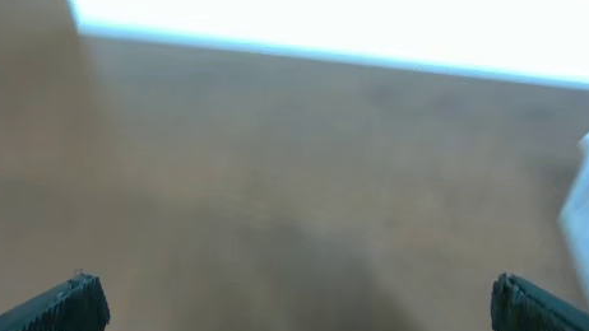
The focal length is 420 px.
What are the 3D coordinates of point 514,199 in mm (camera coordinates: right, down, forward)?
(213, 33, 402)

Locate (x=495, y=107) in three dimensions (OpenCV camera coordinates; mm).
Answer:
(256, -74, 525)

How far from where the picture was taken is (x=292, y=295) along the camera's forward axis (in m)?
0.320

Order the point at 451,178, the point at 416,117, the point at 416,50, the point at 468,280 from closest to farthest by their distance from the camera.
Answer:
the point at 468,280 → the point at 451,178 → the point at 416,117 → the point at 416,50

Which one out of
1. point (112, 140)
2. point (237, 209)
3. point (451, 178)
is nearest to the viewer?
point (237, 209)

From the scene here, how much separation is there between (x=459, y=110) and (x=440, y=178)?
14.0 centimetres

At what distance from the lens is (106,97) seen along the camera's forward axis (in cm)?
53.5

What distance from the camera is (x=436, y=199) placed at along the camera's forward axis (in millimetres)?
400

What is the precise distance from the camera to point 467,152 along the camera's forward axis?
1.497ft

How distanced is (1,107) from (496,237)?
58.4 centimetres

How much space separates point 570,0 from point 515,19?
64 mm

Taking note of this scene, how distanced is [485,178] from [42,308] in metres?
0.424

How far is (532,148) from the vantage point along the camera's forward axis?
46.1cm

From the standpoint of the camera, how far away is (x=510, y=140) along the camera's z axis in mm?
473

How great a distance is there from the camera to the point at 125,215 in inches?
14.99

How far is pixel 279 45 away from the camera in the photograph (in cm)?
65.4

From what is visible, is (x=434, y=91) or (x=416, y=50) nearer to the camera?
(x=434, y=91)

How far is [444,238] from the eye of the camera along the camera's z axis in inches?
14.31

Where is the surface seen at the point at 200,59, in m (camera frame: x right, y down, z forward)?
(-0.142, -0.161, 0.620)

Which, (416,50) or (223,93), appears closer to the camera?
(223,93)

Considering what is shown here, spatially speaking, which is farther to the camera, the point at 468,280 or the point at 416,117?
the point at 416,117

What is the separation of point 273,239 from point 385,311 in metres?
0.109

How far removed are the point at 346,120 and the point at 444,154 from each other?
120 millimetres
